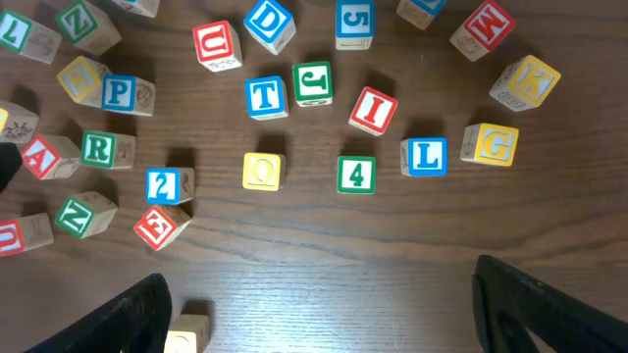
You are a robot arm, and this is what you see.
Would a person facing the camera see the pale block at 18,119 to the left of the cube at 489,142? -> No
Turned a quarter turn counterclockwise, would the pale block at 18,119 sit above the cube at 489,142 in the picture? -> No
